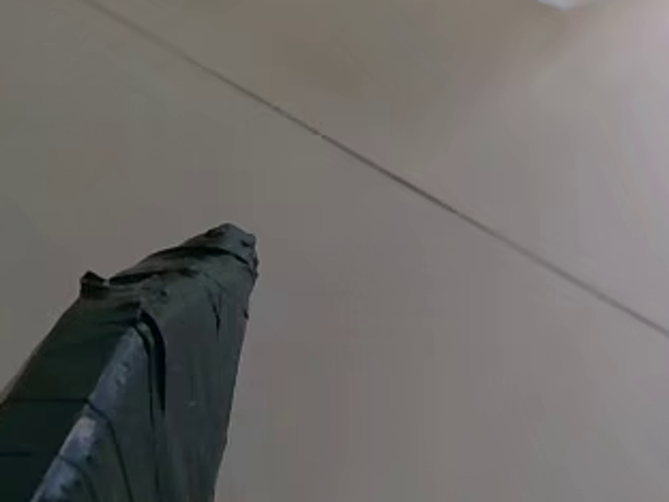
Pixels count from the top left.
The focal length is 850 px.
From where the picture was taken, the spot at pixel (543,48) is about 33cm away.
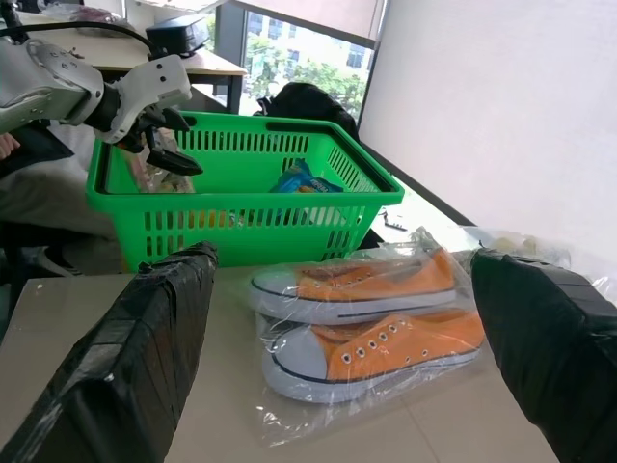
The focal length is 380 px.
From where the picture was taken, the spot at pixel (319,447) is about 33cm away.
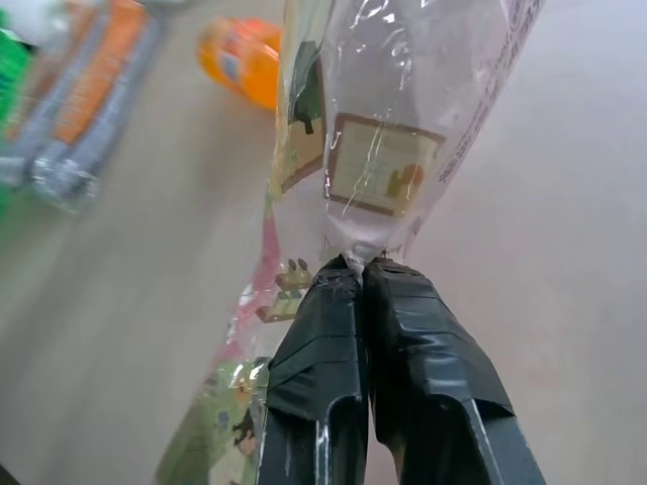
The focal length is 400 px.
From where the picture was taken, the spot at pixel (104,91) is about 45cm away.
